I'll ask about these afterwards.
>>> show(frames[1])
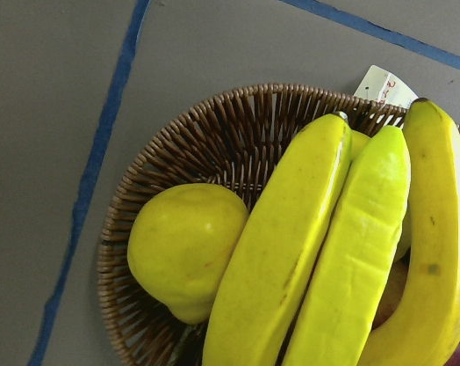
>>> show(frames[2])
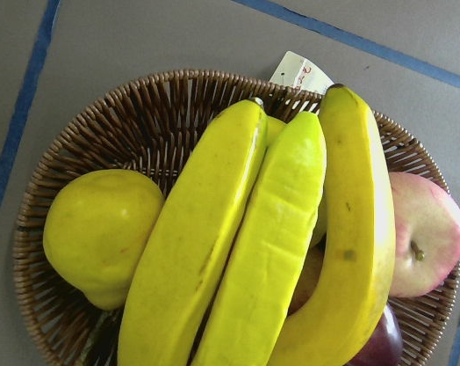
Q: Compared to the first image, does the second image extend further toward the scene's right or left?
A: Right
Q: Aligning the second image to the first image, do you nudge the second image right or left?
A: Right
